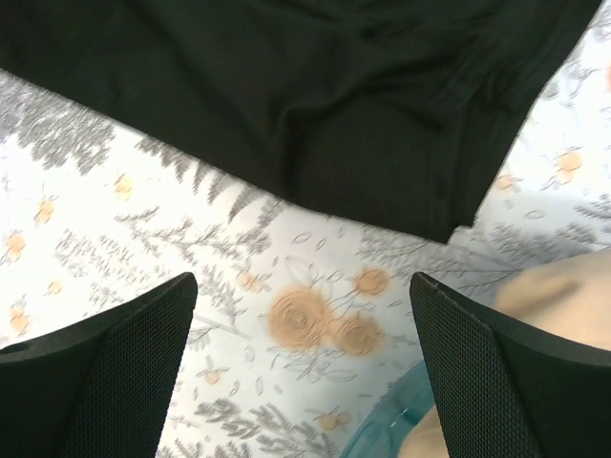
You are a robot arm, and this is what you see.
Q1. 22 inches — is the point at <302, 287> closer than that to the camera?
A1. yes

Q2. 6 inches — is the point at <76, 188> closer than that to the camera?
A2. no

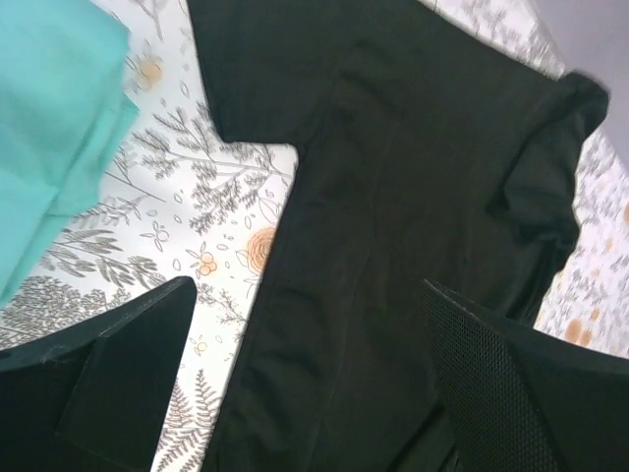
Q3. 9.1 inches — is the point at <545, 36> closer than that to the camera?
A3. no

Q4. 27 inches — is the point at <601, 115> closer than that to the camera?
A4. yes

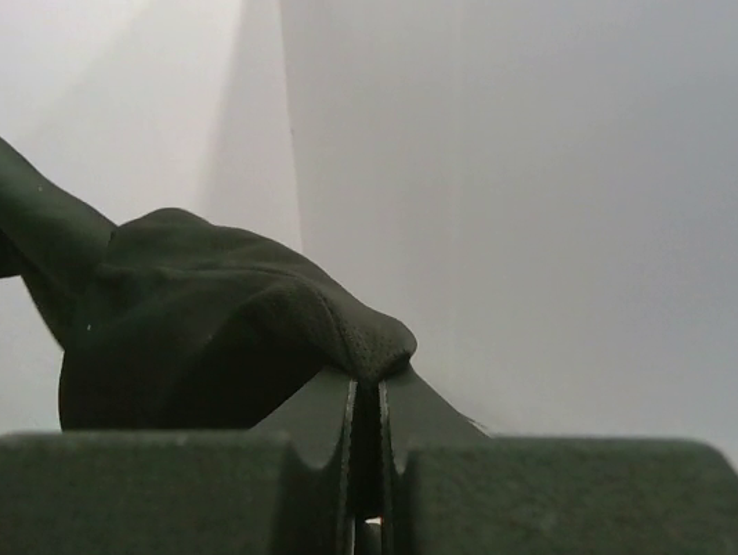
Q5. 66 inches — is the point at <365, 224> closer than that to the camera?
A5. yes

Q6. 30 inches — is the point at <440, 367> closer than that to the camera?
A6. no

